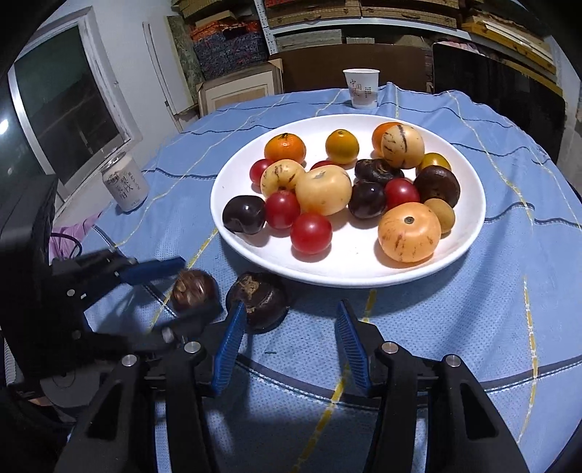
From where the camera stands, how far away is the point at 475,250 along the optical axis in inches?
5.54

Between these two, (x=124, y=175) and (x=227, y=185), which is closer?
(x=227, y=185)

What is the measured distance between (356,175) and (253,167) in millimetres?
101

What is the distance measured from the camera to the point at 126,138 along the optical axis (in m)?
0.988

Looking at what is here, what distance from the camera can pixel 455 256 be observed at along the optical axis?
106mm

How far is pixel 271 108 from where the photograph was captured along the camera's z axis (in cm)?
46.6

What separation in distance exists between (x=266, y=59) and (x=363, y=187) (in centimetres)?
147.1

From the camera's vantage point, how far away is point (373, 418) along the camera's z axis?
9.1 cm

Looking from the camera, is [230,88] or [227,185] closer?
[227,185]

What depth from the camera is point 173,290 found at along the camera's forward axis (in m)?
0.146

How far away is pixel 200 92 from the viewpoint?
120.9 centimetres

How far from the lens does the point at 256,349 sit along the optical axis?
135 mm

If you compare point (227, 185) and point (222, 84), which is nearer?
point (227, 185)

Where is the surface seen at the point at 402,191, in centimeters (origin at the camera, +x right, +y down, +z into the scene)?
(8.4, -4.3, 15.3)

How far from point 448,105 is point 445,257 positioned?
0.463 m

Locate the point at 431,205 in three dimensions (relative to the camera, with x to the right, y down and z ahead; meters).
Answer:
(0.103, -0.031, 0.140)

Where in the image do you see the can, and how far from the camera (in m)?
(124, 186), 0.268 m

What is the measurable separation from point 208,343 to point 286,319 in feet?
0.231
